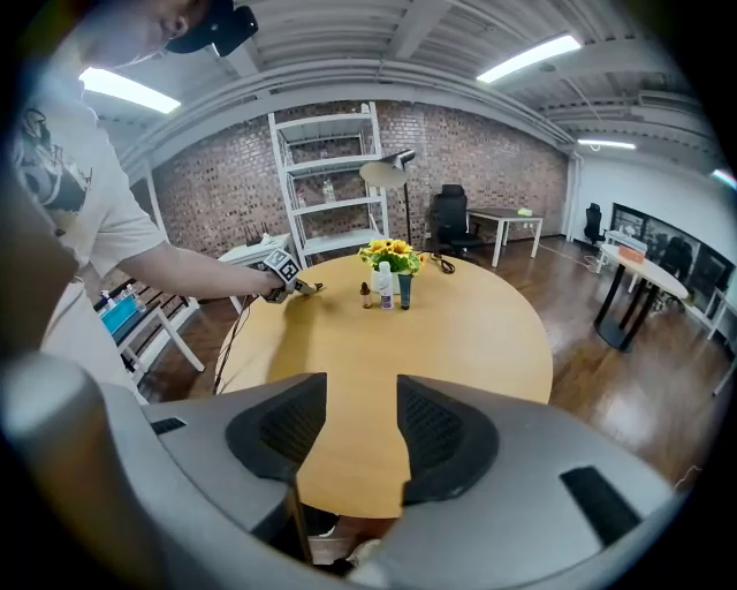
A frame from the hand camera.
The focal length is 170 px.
Determine the distance from pixel x=356, y=317 to pixel x=480, y=385. Report lengths in centimetres.
Answer: about 34.8 cm
Depth of pixel x=480, y=385 from the viewer (centimetres)?
Answer: about 26.3 cm
I want to know how far pixel x=281, y=368 is from the camera. Report lengths in centimetres.
Answer: about 36.1 cm
Give me the range from the camera to pixel x=380, y=326. Report lengths in centimetres.
Answer: about 44.9 cm
